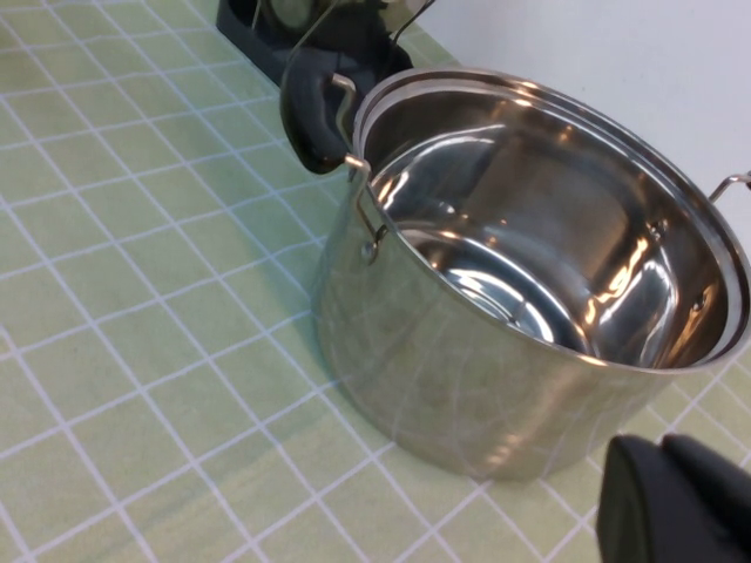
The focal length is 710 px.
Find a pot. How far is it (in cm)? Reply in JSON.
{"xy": [528, 272], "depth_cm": 51.5}
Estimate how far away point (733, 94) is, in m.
0.582
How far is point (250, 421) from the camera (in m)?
0.378
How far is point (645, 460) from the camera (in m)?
0.104
